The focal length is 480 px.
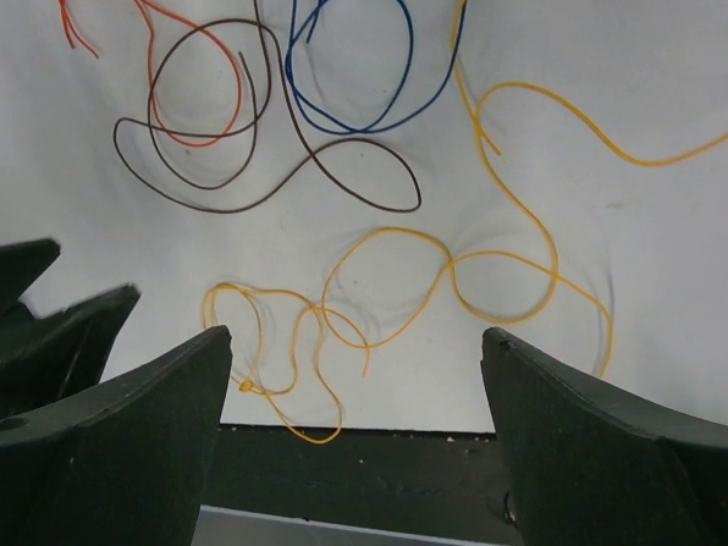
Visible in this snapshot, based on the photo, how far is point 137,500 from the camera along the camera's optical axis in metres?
0.087

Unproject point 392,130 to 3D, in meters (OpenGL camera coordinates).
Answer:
(0.016, 0.081, -0.273)

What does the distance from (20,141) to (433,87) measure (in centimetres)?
32.9

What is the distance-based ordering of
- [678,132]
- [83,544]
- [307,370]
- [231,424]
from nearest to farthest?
[83,544], [678,132], [307,370], [231,424]

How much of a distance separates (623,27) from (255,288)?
0.275m

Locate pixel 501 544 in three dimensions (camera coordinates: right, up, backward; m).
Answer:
(0.117, -0.231, -0.400)

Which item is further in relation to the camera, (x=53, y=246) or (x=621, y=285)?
(x=53, y=246)

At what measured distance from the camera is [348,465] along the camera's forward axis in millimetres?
419

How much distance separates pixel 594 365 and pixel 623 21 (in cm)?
19.2

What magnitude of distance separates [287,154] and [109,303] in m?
0.136

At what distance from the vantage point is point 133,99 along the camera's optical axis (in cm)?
31.9

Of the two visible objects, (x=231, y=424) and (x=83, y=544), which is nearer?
(x=83, y=544)

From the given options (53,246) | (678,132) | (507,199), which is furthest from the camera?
(53,246)

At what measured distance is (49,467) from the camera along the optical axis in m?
0.063

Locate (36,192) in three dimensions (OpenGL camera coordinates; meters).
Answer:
(-0.274, 0.067, -0.393)

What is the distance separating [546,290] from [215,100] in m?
0.235

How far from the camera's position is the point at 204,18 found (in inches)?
10.95

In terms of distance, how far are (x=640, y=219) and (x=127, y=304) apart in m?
0.283

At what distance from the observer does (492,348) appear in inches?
5.45

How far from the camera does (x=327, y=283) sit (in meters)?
0.330

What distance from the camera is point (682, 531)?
6.0cm

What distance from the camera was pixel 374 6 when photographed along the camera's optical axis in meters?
0.246

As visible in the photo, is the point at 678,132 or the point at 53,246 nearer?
the point at 678,132
